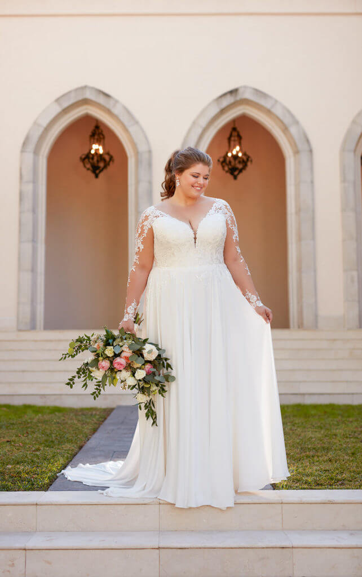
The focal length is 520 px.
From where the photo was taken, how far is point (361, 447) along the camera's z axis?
14.9 ft

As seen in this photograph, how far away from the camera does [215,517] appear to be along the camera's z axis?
301cm

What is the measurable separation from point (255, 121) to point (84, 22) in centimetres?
514

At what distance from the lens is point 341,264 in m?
9.48

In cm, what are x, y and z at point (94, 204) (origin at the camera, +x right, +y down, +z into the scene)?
(-224, -217, 1341)

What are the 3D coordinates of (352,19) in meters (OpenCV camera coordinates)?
(3.22, -5.06, 9.75)

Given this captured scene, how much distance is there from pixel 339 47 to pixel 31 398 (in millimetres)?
8268

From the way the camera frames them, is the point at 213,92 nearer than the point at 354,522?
No

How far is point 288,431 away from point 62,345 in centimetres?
411

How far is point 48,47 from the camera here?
966cm

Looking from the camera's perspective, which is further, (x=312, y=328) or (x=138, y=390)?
(x=312, y=328)

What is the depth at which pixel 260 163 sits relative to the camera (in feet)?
44.0

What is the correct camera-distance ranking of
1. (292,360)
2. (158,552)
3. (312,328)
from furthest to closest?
(312,328), (292,360), (158,552)

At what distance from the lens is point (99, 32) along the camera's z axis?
31.7 ft

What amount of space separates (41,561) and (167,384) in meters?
1.17

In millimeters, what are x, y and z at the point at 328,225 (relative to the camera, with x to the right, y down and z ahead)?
(2709, -1165, 9523)

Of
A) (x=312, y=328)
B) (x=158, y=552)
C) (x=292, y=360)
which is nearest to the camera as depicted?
(x=158, y=552)

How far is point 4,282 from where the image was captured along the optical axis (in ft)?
30.8

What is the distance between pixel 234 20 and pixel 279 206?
16.2 ft

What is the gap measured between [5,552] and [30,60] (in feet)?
29.7

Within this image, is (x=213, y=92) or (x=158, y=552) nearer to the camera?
(x=158, y=552)

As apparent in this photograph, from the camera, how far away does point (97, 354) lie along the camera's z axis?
3.10 meters

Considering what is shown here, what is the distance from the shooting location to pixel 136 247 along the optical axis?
3.39 meters
